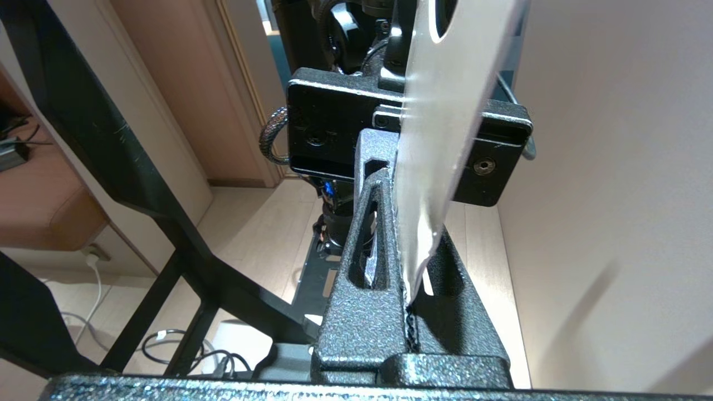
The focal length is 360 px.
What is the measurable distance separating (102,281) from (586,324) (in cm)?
150.5

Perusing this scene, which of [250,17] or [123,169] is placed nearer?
[123,169]

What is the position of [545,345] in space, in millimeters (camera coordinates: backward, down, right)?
(-810, 318, 427)

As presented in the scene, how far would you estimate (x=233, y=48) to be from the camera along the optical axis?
45.92 inches

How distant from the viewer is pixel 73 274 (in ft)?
4.381

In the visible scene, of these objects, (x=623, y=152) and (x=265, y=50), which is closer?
(x=623, y=152)

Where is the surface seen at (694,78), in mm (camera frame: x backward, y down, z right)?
(-350, -125, 333)

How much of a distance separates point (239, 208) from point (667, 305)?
4.231 feet

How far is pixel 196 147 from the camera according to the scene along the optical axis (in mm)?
1379

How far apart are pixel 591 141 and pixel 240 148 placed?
3.731 ft

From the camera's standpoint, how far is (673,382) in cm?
38.6

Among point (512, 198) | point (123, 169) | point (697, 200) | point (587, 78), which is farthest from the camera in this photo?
point (512, 198)

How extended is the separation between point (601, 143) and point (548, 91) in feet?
0.990

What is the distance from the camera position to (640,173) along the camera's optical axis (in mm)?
441

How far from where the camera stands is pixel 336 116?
0.615ft

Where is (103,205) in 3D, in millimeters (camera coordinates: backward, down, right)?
(-1089, 3, -775)

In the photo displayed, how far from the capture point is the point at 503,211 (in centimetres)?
122.2

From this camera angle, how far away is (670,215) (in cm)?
38.6

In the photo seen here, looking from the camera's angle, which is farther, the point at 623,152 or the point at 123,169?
the point at 623,152

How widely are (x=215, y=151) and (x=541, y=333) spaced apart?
123.3 centimetres

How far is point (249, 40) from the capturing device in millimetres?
1208

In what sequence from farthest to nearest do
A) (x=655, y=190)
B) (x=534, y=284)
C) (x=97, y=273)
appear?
(x=97, y=273) > (x=534, y=284) > (x=655, y=190)

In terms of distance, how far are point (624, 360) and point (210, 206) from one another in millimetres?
1383
